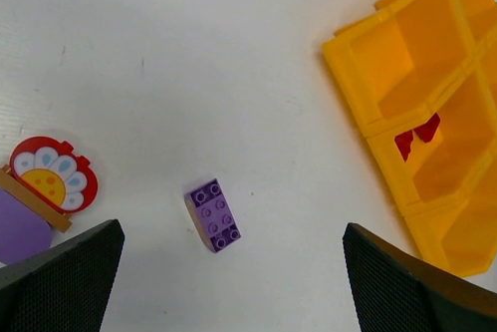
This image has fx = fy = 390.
To center the gripper on the purple brick at (215, 216), go left or right? Reply in plain English.
Easy: left.
if the hand moves 0.59 m straight ahead, does it still fall short of the tray at (348, 80)
No
Do we move right or left to line up with the tray at (348, 80)? Reply in plain English.
Looks like right.
How far away does the purple brick at (215, 216) sit from the point where this was shot? Reply in plain English.
Around 0.362 m.
